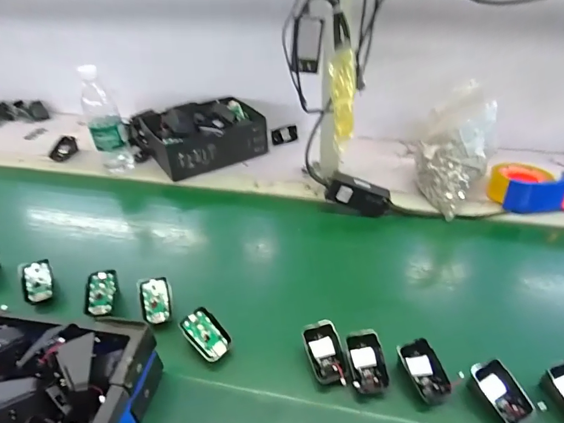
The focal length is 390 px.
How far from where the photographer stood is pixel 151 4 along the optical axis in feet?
3.344

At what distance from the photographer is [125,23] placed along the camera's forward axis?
1.038 meters

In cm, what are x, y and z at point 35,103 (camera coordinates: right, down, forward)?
(-72.4, -31.8, 114.1)

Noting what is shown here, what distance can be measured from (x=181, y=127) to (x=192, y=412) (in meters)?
0.596

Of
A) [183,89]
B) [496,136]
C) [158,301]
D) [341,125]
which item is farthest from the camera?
[183,89]

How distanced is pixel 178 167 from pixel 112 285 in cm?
30.8

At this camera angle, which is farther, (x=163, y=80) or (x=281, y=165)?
(x=163, y=80)

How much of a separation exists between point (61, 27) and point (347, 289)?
1063mm

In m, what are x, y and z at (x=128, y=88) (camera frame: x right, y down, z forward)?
(-0.435, -0.349, 1.098)

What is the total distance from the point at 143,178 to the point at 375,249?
1.856 feet

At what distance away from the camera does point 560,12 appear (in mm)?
804

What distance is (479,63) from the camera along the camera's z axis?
0.957 metres

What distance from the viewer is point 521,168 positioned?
765 mm

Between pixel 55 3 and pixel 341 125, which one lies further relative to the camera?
pixel 55 3

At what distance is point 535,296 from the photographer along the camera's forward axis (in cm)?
81.1

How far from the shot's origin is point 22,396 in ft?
1.262

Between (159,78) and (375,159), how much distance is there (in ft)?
2.122

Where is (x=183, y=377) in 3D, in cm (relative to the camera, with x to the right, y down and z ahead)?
(-12.9, 21.8, 50.7)

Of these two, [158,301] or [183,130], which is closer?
[158,301]

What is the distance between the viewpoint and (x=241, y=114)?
94.1cm

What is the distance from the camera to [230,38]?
104.1cm

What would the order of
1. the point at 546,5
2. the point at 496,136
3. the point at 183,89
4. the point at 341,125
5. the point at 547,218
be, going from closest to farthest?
the point at 341,125 < the point at 547,218 < the point at 546,5 < the point at 496,136 < the point at 183,89

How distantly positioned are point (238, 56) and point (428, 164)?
61.1cm
